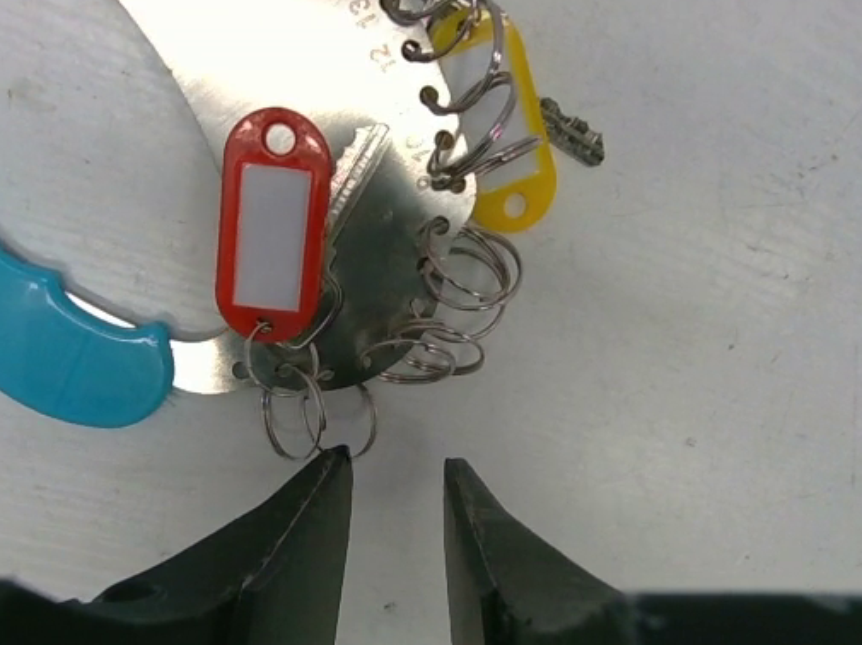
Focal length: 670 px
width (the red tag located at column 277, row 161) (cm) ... 2.2
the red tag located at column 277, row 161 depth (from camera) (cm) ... 13.9
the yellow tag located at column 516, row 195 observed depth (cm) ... 15.8
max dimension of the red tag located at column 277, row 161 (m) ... 0.049
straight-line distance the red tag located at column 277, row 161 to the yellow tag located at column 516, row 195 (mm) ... 56
